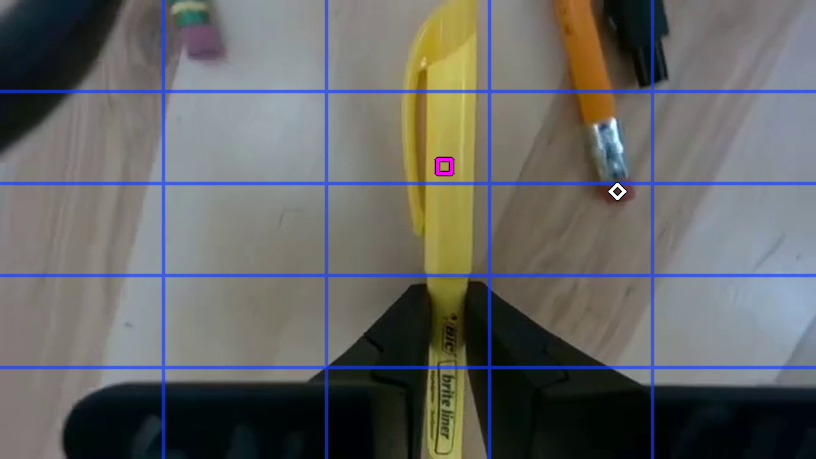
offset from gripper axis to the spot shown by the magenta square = left by 0.4 cm and up by 4.0 cm
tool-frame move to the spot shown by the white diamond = right by 3.4 cm, up by 3.4 cm and back by 1.0 cm
